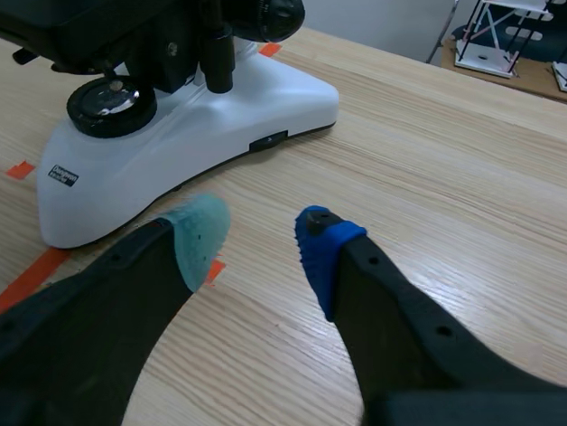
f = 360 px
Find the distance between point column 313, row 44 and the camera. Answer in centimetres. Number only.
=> 48.6
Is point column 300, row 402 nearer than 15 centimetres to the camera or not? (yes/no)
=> no
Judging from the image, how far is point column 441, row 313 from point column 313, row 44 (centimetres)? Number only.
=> 49.3
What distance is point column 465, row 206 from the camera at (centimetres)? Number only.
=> 32.9
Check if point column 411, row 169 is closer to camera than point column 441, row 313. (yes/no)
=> no
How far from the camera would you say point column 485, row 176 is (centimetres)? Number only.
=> 35.3
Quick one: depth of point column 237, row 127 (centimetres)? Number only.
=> 31.5
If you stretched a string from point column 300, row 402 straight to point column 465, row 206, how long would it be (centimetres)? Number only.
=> 22.9
